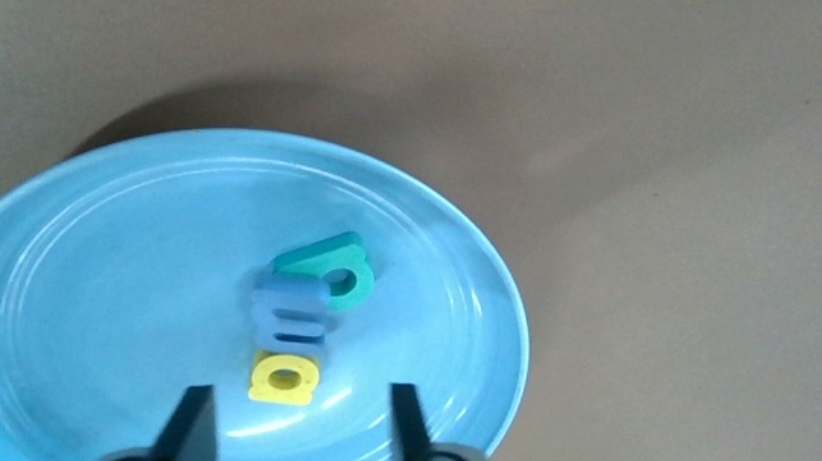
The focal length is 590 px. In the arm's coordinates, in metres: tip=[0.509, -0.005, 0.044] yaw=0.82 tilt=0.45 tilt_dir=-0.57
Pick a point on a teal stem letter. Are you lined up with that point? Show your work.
Teal stem letter: pixel (332, 271)
Going straight down, the gripper lands at: (297, 314)
Gap right in the image ≈ 0.012 m
Gap up in the image ≈ 0.013 m
Image right, in the arm's axes = (cos(yaw), sin(yaw)) = (cos(0.82), sin(0.82)) = (0.682, 0.731)
Image up, in the arm's axes = (-sin(yaw), cos(yaw)) = (-0.731, 0.682)
Move = gap right × image right + gap up × image up = 0.012 × (0.682, 0.731) + 0.013 × (-0.731, 0.682) = (-0.001, 0.018) m
New position = tip + move = (0.509, -0.005) + (-0.001, 0.018) = (0.508, 0.013) m
Length of the move = √((-0.001)² + 0.018²) = 0.018 m
Lined up (within 0.02 m)? 0.018 < 0.02, so yes
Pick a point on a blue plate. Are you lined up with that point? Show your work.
Blue plate: pixel (76, 292)
Going straight down, the gripper lands at: (297, 314)
Gap right in the image ≈ -0.071 m
Gap up in the image ≈ 0.013 m
Image right, in the arm's axes = (cos(yaw), sin(yaw)) = (cos(0.82), sin(0.82)) = (0.682, 0.731)
Image up, in the arm's axes = (-sin(yaw), cos(yaw)) = (-0.731, 0.682)
Move = gap right × image right + gap up × image up = -0.071 × (0.682, 0.731) + 0.013 × (-0.731, 0.682) = (-0.058, -0.043) m
New position = tip + move = (0.509, -0.005) + (-0.058, -0.043) = (0.451, -0.048) m
Length of the move = √((-0.058)² + (-0.043)²) = 0.072 m
Lined up (within 0.02 m)? 0.072 ≥ 0.02, so no
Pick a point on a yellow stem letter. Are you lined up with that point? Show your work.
Yellow stem letter: pixel (282, 375)
Going straight down, the gripper lands at: (297, 314)
Gap right in the image ≈ -0.007 m
Gap up in the image ≈ -0.032 m
Image right, in the arm's axes = (cos(yaw), sin(yaw)) = (cos(0.82), sin(0.82)) = (0.682, 0.731)
Image up, in the arm's axes = (-sin(yaw), cos(yaw)) = (-0.731, 0.682)
Move = gap right × image right + gap up × image up = -0.007 × (0.682, 0.731) + (-0.032) × (-0.731, 0.682) = (0.019, -0.027) m
New position = tip + move = (0.509, -0.005) + (0.019, -0.027) = (0.528, -0.032) m
Length of the move = √(0.019² + (-0.027)²) = 0.033 m
Lined up (within 0.02 m)? 0.033 ≥ 0.02, so no
